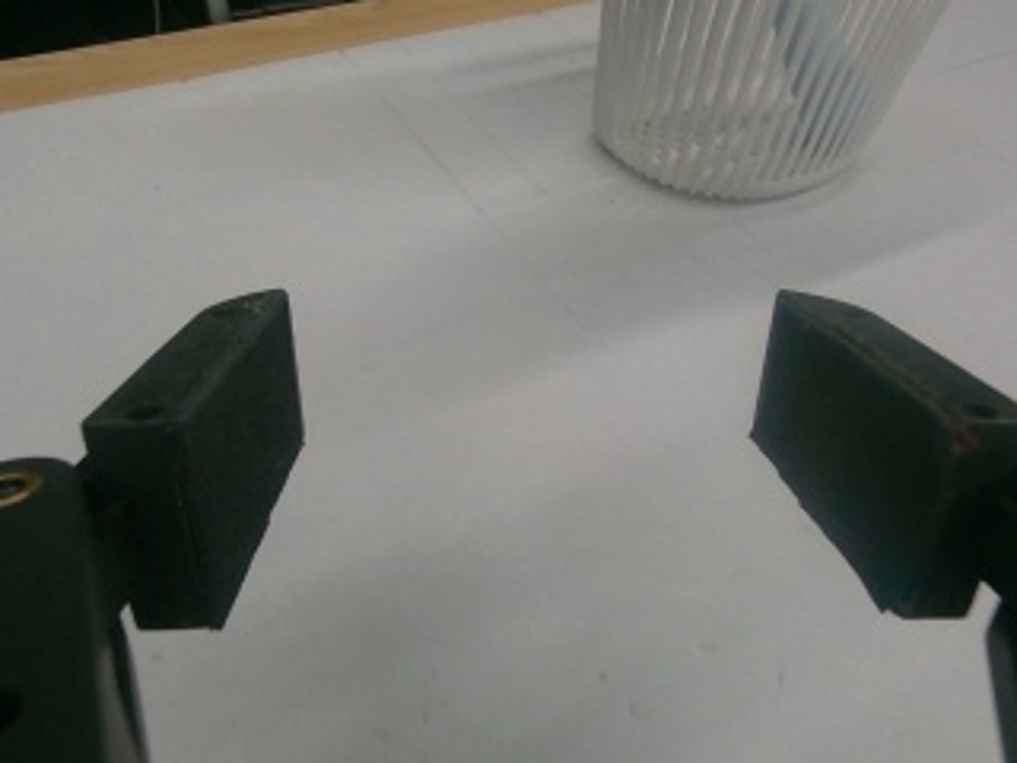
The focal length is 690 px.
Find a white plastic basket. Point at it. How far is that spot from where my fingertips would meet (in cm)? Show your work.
Where the fingertips would meet: at (526, 352), depth ~ 10.8 cm
White plastic basket: at (745, 87), depth ~ 24.5 cm
Ahead = object depth - fingertip depth = 24.5 - 10.8 = 13.7 cm
Right of the fingertips ~ 8.4 cm
Down from the fingertips ~ -10.0 cm
Total distance = sqrt(ahead**2 + right**2 + down**2) = sqrt(13.7**2 + 8.4**2 + (-10.0)**2) = 18.9 cm
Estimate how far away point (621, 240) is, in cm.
26.6
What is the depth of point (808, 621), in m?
0.172
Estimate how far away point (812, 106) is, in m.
0.257
